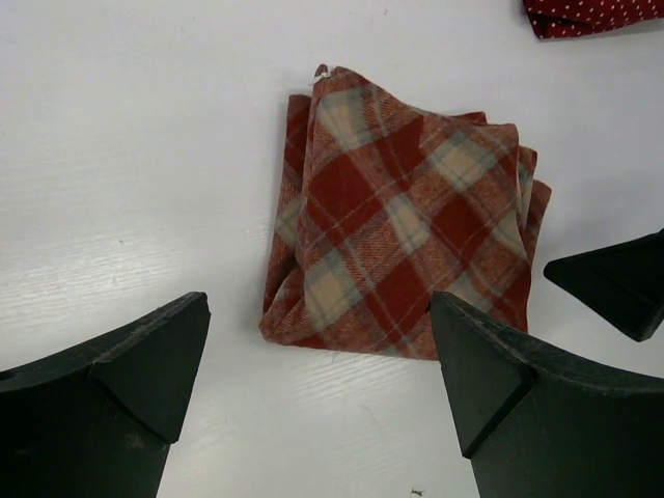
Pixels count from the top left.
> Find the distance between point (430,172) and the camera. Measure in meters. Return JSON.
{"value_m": 0.342}
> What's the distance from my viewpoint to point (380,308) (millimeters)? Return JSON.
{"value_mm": 305}
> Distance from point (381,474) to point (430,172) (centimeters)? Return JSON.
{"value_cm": 26.0}
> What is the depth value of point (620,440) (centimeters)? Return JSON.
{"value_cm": 5.5}
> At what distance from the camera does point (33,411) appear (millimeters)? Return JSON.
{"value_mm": 63}
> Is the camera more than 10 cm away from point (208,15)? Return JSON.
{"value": true}
